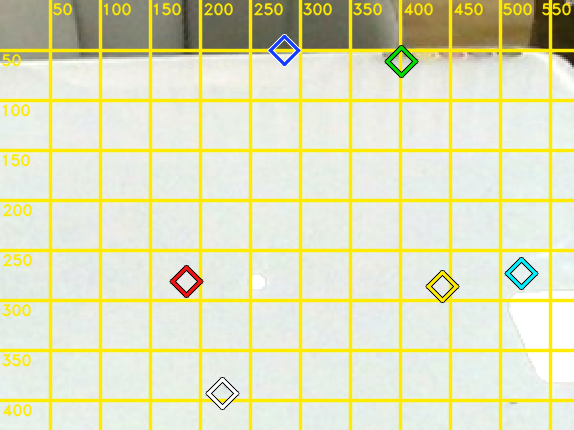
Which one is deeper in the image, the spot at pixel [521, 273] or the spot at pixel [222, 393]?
the spot at pixel [521, 273]
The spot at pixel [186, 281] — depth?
574 mm
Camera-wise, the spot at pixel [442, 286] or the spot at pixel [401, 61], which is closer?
the spot at pixel [442, 286]
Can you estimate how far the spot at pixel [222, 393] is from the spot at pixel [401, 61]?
508 mm
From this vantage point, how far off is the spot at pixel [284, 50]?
999 mm
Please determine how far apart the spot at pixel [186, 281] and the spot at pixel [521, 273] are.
218 mm
